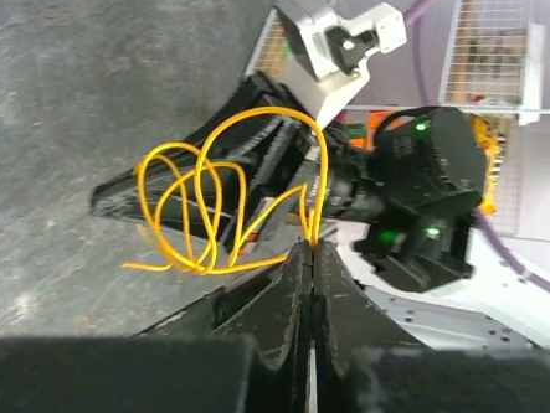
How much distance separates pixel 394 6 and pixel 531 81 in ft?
1.276

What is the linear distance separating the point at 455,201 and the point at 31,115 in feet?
0.975

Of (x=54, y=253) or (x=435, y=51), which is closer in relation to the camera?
(x=54, y=253)

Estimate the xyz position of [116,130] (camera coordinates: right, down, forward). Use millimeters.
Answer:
(-133, -64, 421)

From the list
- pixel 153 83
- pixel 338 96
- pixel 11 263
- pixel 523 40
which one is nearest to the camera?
pixel 338 96

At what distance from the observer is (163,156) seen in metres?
0.289

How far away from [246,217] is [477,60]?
0.359 meters

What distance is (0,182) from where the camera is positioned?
338 mm

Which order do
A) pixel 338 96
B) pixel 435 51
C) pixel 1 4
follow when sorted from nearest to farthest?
pixel 338 96, pixel 1 4, pixel 435 51

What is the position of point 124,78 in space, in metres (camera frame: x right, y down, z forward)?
(-0.127, -0.109, 0.422)

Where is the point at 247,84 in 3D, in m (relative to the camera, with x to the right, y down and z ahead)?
(-0.016, -0.073, 0.293)

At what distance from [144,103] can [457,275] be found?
0.305 m

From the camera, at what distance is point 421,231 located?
339 millimetres

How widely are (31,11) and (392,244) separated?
300 millimetres

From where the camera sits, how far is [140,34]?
0.432 metres

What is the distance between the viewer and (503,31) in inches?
20.37

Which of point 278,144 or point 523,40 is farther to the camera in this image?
point 523,40

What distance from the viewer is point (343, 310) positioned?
0.091 m

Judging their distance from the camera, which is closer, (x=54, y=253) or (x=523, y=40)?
(x=54, y=253)

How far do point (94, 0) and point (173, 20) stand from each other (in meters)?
0.093

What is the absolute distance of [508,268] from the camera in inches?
15.40

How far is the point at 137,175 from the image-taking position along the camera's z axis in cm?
28.3

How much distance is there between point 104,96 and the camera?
1.331 feet
